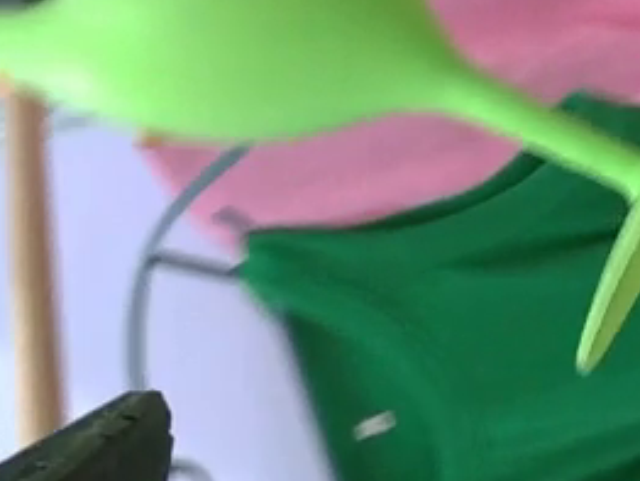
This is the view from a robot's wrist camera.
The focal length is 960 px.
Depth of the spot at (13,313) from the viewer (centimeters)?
60.8 cm
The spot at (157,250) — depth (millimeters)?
869 mm
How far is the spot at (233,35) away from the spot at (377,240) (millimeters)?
294 mm
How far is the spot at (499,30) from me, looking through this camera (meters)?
0.743 m
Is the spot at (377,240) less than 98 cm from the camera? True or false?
True
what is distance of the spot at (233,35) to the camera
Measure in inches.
7.2 in
